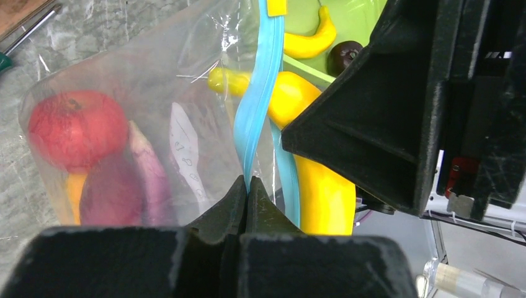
> Along the gripper's pointing direction, would the green-handled screwdriver located at x=35, y=27 lie beyond a 80 mm advance? Return a boolean.
True
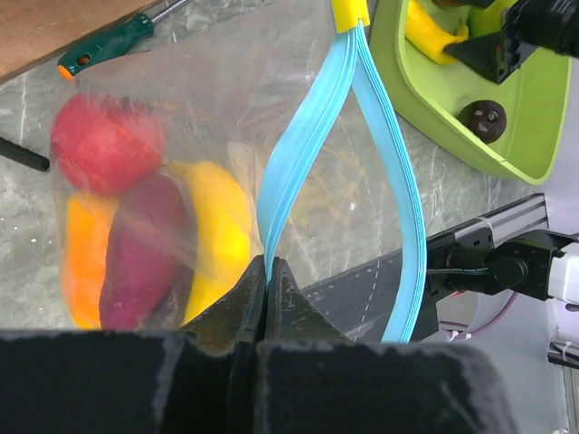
> Along the gripper's pointing direction, would the green-handled screwdriver located at x=110, y=44 lie beyond a 100 mm advance? Return a boolean.
True
